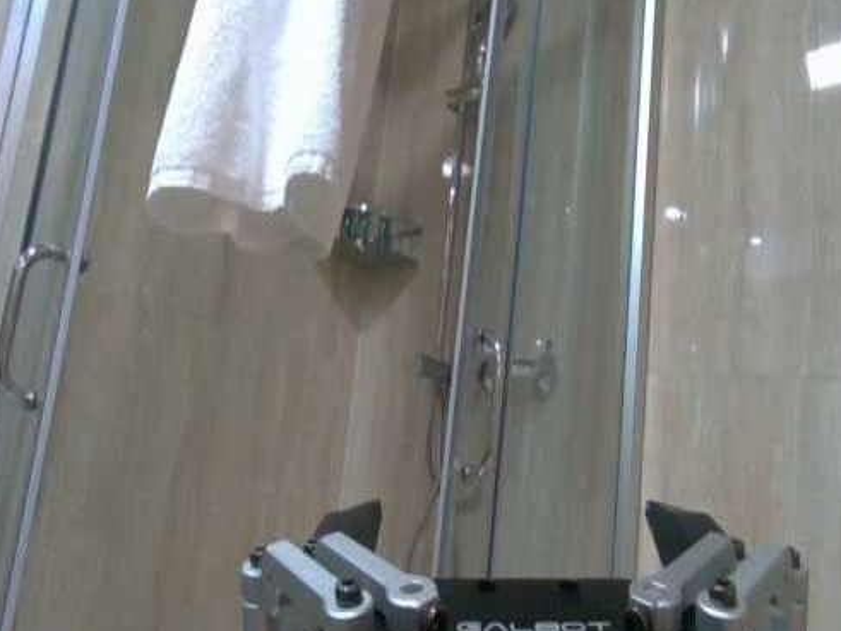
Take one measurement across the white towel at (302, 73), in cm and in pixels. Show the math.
Actual span ≈ 17.9 cm
Endpoints: (185, 47), (372, 90)
Apparent span = √((372 − 185)² + (90 − 47)²) = 192 px
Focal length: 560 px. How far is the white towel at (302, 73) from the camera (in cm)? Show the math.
Depth = focal length × actual span / apparent span = 560 × 17.9 / 192 = 52.2 cm
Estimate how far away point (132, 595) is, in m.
1.167
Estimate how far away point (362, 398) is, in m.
1.569
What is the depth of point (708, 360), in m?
0.968
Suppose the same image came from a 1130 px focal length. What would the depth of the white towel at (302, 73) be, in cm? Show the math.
Depth = focal length × actual span / apparent span = 1130 × 17.9 / 192 = 105.3 cm
